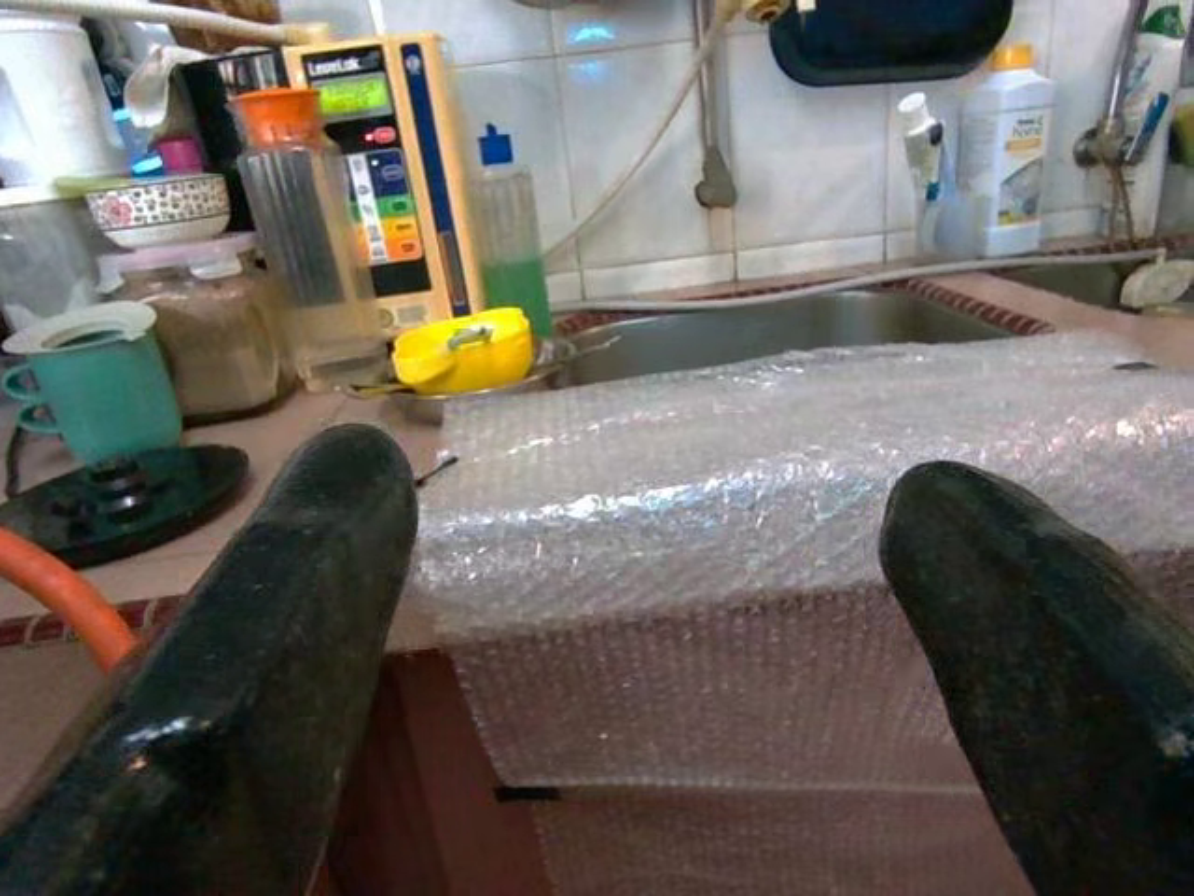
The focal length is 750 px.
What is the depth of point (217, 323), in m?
0.607
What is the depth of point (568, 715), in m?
0.456
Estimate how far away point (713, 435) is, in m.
0.447
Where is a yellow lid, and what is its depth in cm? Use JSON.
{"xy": [1010, 56], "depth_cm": 83.2}
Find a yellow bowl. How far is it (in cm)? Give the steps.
Position in the image: (433, 363)
Edge pixels: (397, 368), (532, 341)
Apparent span = sqrt((532 - 397)^2 + (368 - 341)^2) = 138 px
True span ≈ 10.6 cm
Distance from the camera = focal length * true span / apparent span = 750 * 10.6 / 138 = 57.6 cm
